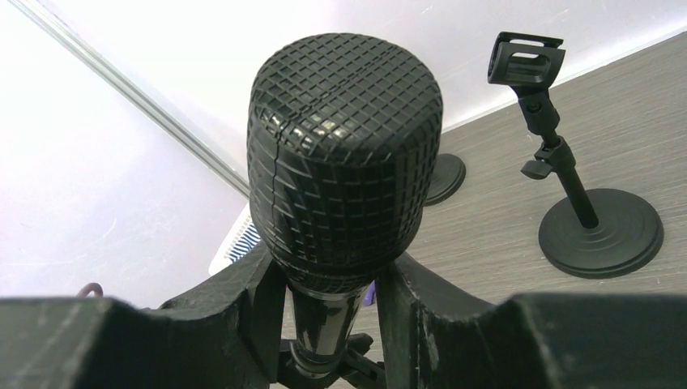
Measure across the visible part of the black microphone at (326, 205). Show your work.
Actual size ≈ 4.3 cm
Edge pixels: (250, 197), (421, 215)
Size in pixels = √((421 - 250)² + (215 - 197)²) = 172 px
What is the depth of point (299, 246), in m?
0.086
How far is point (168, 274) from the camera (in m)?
0.829
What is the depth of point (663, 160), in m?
0.387
